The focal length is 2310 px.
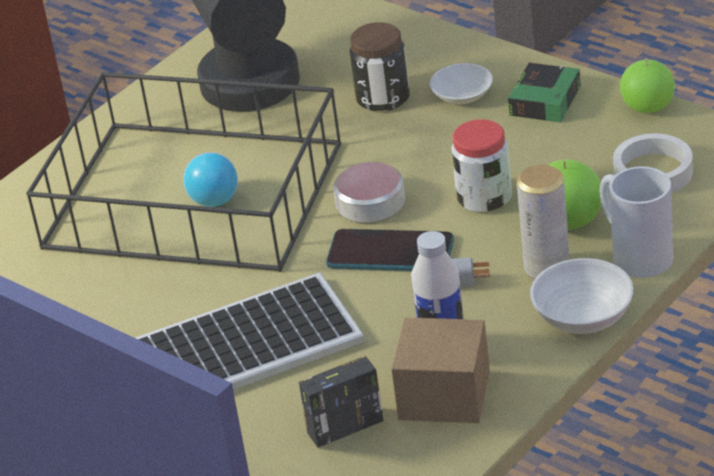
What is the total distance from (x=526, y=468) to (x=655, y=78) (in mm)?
918

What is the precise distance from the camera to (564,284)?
262.5 cm

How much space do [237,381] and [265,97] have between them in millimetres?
543

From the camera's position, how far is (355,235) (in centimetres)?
275.2

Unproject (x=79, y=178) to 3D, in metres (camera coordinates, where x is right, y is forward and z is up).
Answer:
(-0.349, 2.909, 0.076)

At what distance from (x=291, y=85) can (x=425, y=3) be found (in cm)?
182.4

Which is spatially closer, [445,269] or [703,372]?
[445,269]

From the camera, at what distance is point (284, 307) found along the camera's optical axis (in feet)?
8.683

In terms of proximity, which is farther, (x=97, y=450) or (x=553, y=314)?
(x=553, y=314)

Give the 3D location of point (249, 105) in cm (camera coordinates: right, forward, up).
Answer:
(-13.9, 298.7, 17.1)

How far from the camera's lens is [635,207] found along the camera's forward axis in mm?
2583

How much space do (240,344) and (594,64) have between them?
1.969 meters

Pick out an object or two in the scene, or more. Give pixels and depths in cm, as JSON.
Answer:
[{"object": "charger", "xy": [469, 271], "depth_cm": 264.6}, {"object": "jar", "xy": [379, 67], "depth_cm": 291.3}]

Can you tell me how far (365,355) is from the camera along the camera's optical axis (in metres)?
2.474

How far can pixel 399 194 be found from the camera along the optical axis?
2778 mm

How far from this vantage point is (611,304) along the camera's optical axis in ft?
8.537

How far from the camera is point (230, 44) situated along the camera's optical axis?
2.935 metres

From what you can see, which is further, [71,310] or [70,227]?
[70,227]
